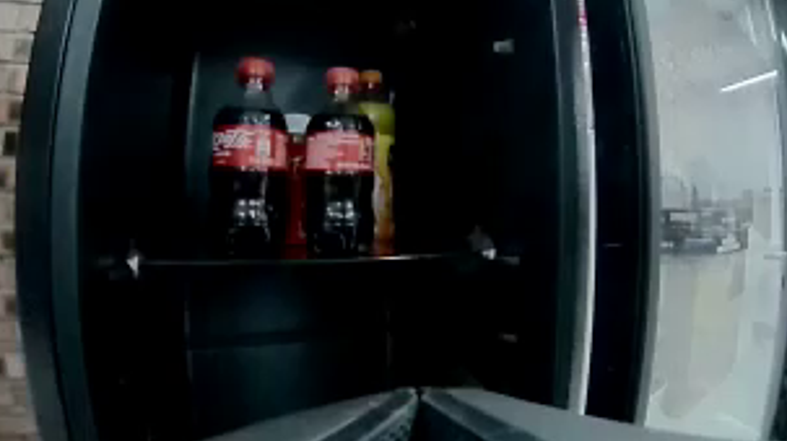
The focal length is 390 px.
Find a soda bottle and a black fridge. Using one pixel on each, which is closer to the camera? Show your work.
Soda bottle: at (338, 172), depth ≈ 36.3 cm
Black fridge: at (570, 29), depth ≈ 30.1 cm
Compare the depths: 30.1 < 36.3
Closer: black fridge
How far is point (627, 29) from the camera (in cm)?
26.7
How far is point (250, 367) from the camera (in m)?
0.51
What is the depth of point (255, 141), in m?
0.30
